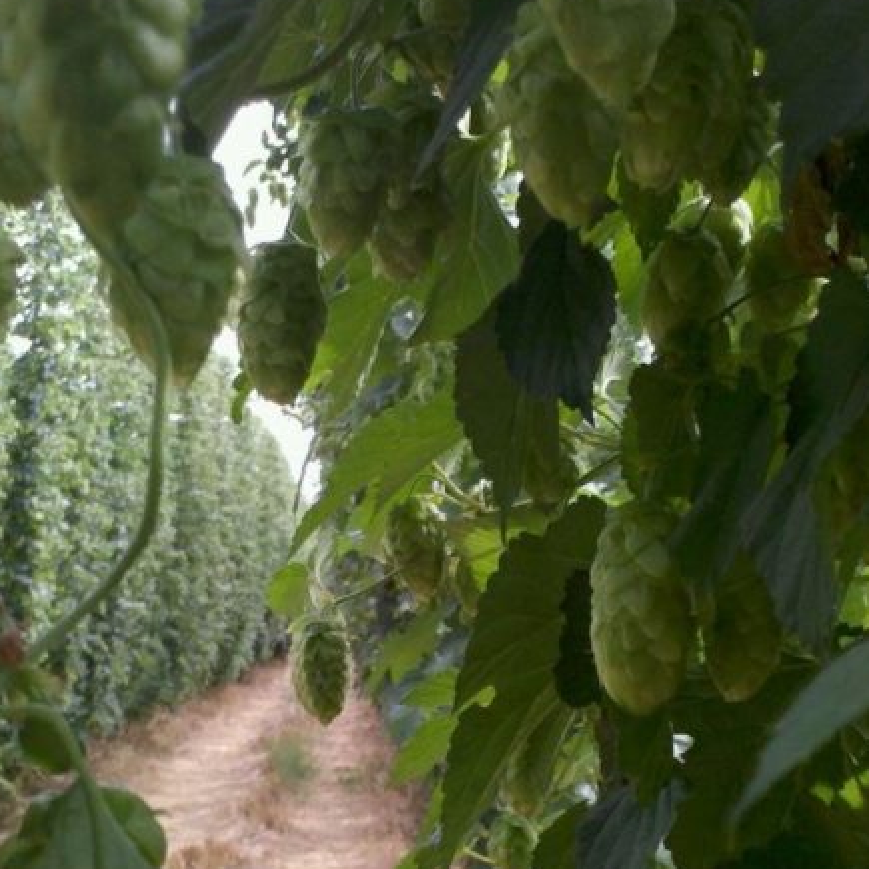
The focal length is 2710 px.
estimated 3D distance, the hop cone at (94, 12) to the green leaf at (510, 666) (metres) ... 0.365
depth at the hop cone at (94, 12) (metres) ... 0.289
